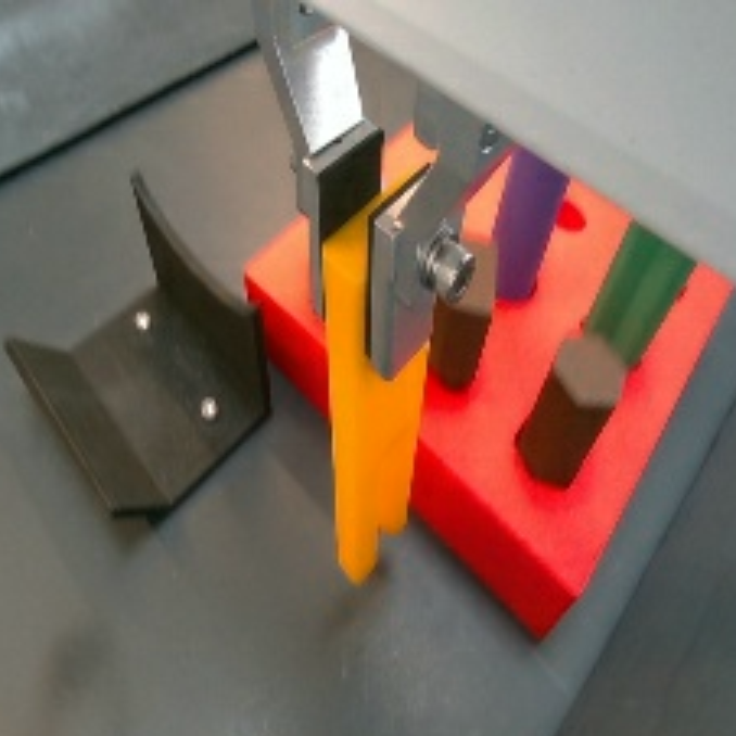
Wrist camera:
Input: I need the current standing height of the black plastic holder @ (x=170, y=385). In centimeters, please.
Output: About 6.3 cm.
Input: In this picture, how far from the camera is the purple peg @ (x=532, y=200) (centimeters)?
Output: About 26.5 cm.
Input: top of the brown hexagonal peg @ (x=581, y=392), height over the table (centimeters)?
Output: About 10.1 cm.
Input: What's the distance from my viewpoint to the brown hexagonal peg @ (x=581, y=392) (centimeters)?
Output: About 21.6 cm.
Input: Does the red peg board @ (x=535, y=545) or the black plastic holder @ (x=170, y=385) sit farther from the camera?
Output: The black plastic holder.
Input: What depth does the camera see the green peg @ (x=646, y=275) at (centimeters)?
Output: About 24.5 cm.
